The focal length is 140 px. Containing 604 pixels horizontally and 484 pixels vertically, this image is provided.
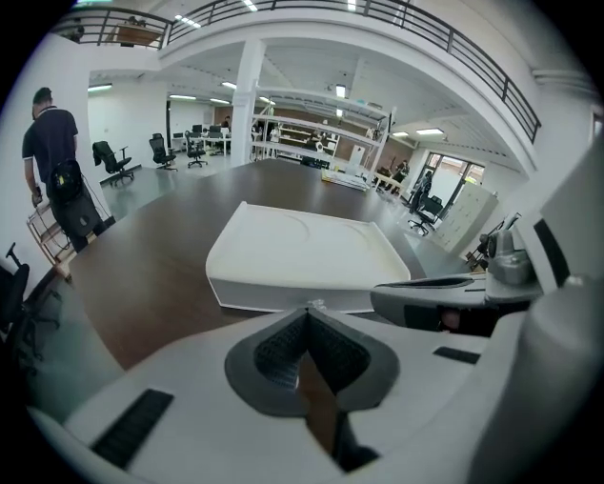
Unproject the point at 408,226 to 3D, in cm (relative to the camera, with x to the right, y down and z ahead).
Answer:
(298.4, -43.3, 348.9)

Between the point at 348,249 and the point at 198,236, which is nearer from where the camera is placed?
the point at 348,249

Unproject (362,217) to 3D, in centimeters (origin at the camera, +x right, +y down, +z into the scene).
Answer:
(21.8, -8.8, 49.2)

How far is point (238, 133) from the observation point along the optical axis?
6.107 ft

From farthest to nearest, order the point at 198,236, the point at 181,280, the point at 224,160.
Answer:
the point at 224,160 → the point at 198,236 → the point at 181,280

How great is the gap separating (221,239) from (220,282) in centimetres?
5.3

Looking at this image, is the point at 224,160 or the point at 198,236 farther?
the point at 224,160

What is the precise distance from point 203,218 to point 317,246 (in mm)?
293

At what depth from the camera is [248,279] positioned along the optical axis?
136mm

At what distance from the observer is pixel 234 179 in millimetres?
542

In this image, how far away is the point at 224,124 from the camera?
15.579ft

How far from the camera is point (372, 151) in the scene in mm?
2042

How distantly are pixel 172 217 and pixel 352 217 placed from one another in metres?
0.527

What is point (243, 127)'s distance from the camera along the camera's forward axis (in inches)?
70.55

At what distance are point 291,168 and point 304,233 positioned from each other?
820 millimetres

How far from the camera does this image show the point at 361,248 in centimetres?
20.8

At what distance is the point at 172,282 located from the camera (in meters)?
0.176
